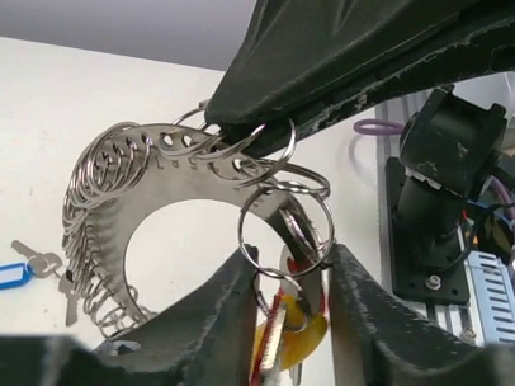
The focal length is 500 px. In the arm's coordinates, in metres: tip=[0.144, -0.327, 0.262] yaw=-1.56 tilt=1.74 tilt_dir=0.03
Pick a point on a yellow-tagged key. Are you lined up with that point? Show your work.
Yellow-tagged key: pixel (301, 344)
Spot straight below the gripper: (295, 254)
Error right in the image ≈ 0.004 m
Error up in the image ≈ -0.024 m
Image right, in the arm's axes = (cos(yaw), sin(yaw)) = (cos(-1.56), sin(-1.56)) = (0.011, -1.000)
Image up, in the arm's axes = (-sin(yaw), cos(yaw)) = (1.000, 0.011)
Move = error right · image right + error up · image up = 0.004 · (0.011, -1.000) + (-0.024) · (1.000, 0.011) = (-0.024, -0.004) m
New position = tip + move = (0.144, -0.327) + (-0.024, -0.004) = (0.120, -0.331) m
Length of the move = √((-0.024)² + (-0.004)²) = 0.024 m
Lined up (within 0.02 m)? 0.024 ≥ 0.02, so no
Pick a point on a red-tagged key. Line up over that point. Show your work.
Red-tagged key: pixel (259, 361)
Spot straight below the gripper: (295, 254)
Error right in the image ≈ -0.008 m
Error up in the image ≈ -0.034 m
Image right, in the arm's axes = (cos(yaw), sin(yaw)) = (cos(-1.56), sin(-1.56)) = (0.011, -1.000)
Image up, in the arm's axes = (-sin(yaw), cos(yaw)) = (1.000, 0.011)
Move = error right · image right + error up · image up = -0.008 · (0.011, -1.000) + (-0.034) · (1.000, 0.011) = (-0.034, 0.008) m
New position = tip + move = (0.144, -0.327) + (-0.034, 0.008) = (0.110, -0.319) m
Length of the move = √((-0.034)² + 0.008²) = 0.035 m
Lined up to begin with (within 0.02 m)? 0.035 ≥ 0.02, so no
